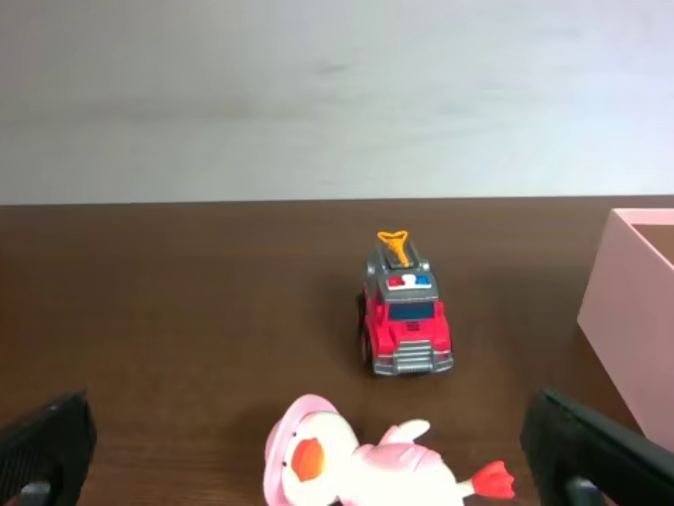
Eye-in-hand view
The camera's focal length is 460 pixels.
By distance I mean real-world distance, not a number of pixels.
spatial distance pixel (377, 203) to pixel (17, 93) - 50.2cm
spatial distance pixel (428, 51) to pixel (514, 33) - 9.6cm
spatial distance pixel (87, 433) to pixel (473, 465) - 24.5cm
distant one of pixel (514, 33), pixel (377, 203) - Pixel (377, 203)
pixel (428, 51) range from camera - 53.8cm
